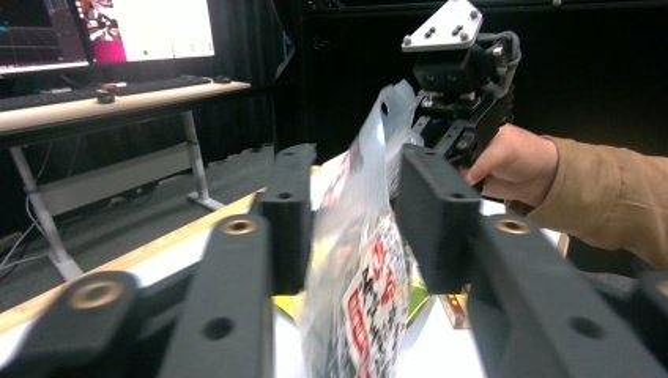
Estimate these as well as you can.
Along the viewing direction, how far away is the surface at (508,177) (mm)? Leave out the unit.
311
For this image, determine the depth of the surface at (44,117). Report lengths in mm. Leave out the unit.
1065
Could you estimate how far the surface at (615,123) is from the camera (mm)? Leave out the unit.
838
